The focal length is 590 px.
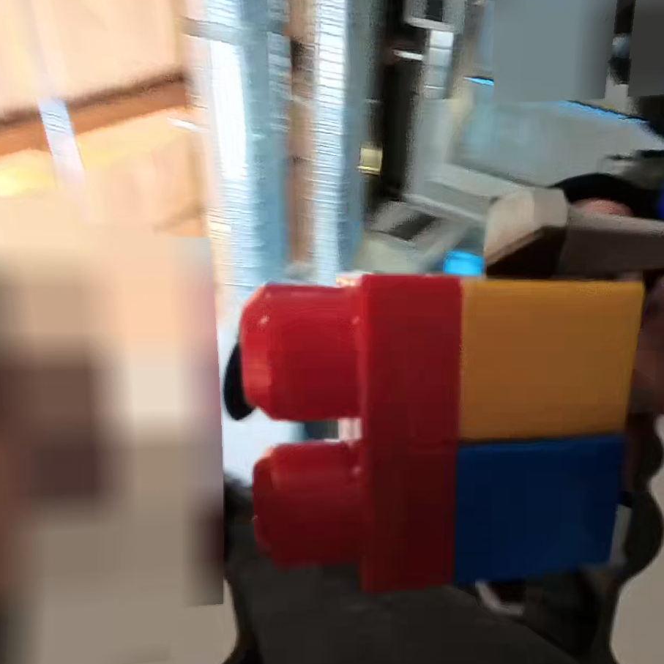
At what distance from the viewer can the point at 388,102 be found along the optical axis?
16.692ft

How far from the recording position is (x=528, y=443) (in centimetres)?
11.2

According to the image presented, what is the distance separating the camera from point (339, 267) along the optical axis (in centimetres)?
421.6

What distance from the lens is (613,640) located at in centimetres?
6.2

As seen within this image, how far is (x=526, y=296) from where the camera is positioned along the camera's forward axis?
11.0cm

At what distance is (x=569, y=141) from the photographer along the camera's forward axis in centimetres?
505.7

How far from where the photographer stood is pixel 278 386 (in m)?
0.109
